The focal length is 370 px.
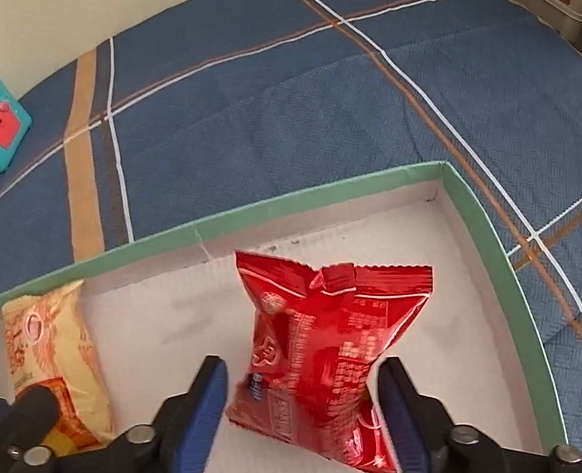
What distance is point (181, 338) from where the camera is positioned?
173mm

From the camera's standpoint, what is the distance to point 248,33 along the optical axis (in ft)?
0.938

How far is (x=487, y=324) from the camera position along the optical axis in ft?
0.504

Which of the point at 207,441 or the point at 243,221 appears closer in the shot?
the point at 207,441

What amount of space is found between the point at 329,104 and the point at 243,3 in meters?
0.183

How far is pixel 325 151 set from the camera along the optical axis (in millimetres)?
218

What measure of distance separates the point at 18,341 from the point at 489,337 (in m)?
0.233

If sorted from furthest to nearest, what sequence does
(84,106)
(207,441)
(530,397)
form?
(84,106)
(530,397)
(207,441)

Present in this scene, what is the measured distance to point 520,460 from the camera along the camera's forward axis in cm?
6.1

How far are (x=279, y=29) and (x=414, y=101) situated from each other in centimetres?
14.0

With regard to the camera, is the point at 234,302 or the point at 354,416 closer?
the point at 354,416

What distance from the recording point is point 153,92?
26.5cm

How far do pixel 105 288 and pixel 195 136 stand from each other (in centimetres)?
11.6

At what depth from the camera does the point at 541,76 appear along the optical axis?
0.240 meters

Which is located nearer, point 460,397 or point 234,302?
point 460,397

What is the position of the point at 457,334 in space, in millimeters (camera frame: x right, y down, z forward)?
(79, 45, 156)

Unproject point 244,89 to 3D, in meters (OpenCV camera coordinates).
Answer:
(-0.034, -0.108, 0.251)

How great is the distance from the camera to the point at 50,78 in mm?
319

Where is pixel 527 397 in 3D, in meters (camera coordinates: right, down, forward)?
(0.111, 0.073, 0.132)

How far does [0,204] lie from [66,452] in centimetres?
22.8

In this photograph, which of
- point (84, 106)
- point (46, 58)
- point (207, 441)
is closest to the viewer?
point (207, 441)

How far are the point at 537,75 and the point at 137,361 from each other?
0.362 m

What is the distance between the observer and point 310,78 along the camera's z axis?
0.817 feet
